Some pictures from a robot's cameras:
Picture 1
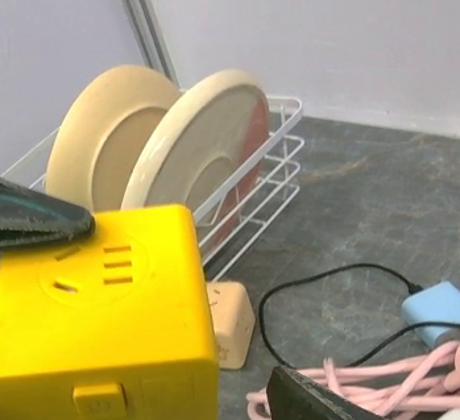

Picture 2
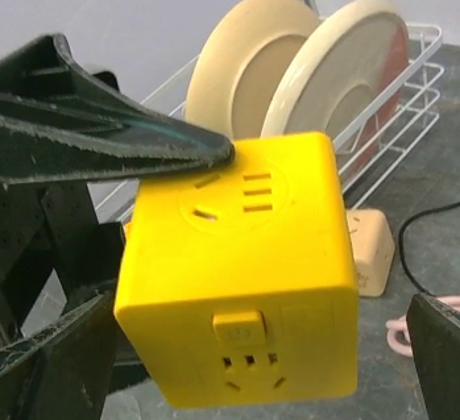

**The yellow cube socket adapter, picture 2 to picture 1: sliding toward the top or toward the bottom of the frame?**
toward the bottom

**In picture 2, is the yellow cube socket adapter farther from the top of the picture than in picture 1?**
no

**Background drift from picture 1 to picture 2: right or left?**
right

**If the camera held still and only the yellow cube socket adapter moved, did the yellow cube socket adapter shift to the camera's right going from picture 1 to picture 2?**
yes

